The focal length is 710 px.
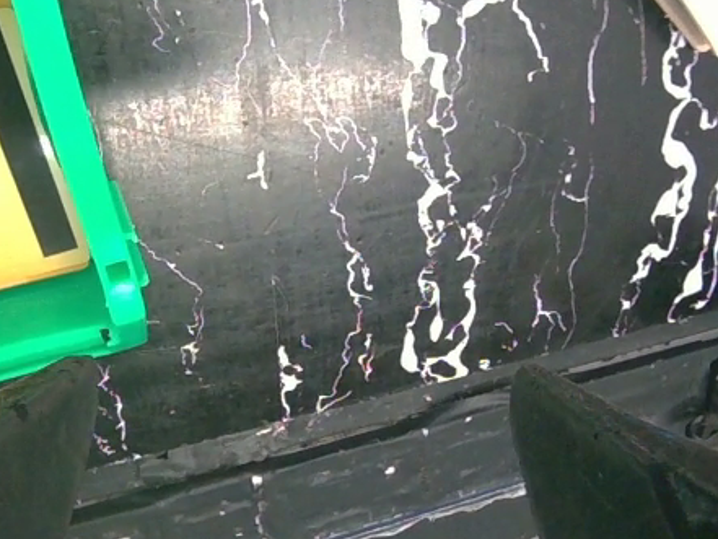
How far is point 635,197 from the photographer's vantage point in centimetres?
37.1

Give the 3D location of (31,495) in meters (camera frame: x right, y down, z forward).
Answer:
(-0.055, 0.038, 0.112)

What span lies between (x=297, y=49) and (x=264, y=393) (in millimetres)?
160

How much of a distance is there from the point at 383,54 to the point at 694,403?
33.1 centimetres

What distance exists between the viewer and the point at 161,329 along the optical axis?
30.2 cm

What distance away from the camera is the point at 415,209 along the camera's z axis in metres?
0.325

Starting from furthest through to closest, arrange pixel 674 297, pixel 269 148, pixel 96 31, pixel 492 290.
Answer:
pixel 674 297
pixel 492 290
pixel 269 148
pixel 96 31

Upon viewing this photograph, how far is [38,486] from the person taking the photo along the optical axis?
0.379 ft

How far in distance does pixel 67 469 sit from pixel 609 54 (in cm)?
29.3

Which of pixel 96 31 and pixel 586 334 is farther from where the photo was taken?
pixel 586 334

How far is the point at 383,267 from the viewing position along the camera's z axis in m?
0.332

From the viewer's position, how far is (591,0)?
311 mm

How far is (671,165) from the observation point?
370 millimetres

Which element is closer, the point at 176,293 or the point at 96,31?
the point at 96,31

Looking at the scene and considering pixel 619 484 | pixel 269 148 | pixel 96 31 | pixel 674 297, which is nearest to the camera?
pixel 619 484

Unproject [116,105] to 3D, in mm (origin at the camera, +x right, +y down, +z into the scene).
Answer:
(-90, -61, 256)

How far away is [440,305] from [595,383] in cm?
13.6

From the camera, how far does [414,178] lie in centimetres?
31.7

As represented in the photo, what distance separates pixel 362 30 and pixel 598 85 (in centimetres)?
12.1

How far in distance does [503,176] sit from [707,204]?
13.5 centimetres

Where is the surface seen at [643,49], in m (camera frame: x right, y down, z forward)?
(0.130, -0.100, 0.333)

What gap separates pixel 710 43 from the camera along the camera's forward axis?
12.93 inches

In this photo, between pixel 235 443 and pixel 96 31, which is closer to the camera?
pixel 96 31
